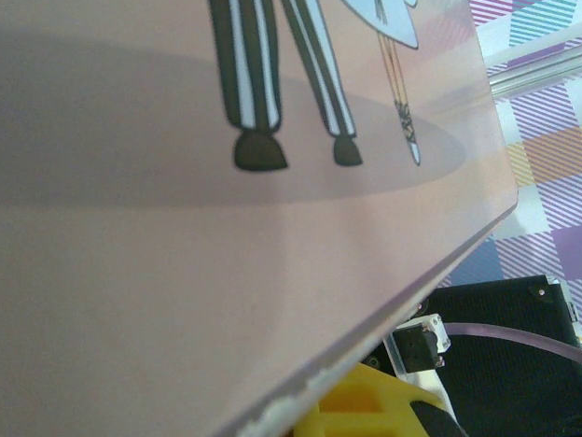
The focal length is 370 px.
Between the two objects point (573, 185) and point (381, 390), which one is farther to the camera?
point (573, 185)

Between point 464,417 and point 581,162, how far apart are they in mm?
473

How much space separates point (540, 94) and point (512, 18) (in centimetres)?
18.1

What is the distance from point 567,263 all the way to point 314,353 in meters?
0.716

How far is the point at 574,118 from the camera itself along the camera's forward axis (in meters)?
0.656

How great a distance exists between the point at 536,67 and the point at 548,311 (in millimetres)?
456

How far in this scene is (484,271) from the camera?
2.165 ft

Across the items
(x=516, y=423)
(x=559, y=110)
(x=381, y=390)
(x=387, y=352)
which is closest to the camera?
(x=381, y=390)

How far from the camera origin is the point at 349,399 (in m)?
0.069

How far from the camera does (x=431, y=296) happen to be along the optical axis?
54.9cm

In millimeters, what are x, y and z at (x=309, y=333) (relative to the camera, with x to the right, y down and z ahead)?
(3, 19, 60)

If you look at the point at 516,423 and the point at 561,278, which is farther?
the point at 561,278

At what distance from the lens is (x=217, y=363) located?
4.5cm

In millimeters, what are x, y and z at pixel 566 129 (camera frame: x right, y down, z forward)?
(490, -159, 657)

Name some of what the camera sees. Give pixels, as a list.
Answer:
- pink tin (224, 277)

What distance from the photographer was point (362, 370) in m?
0.071

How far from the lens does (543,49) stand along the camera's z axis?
657mm

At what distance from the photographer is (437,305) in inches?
21.36
